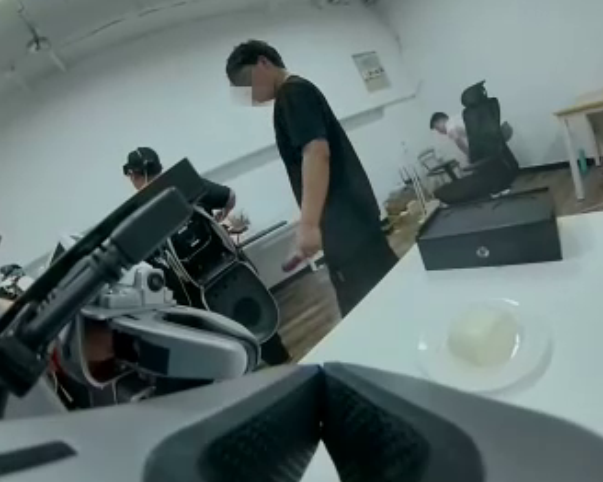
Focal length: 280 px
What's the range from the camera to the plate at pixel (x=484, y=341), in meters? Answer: The depth is 0.272m.
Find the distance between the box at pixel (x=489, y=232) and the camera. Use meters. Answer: About 0.368m.
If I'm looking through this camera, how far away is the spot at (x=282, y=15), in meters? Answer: 2.453m.
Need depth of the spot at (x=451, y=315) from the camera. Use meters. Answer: 0.342m.
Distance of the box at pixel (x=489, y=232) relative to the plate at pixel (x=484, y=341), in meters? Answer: Around 0.177m.
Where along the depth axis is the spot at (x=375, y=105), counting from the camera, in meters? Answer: It's 2.884m away.
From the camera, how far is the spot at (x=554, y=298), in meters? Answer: Looks like 0.259m.
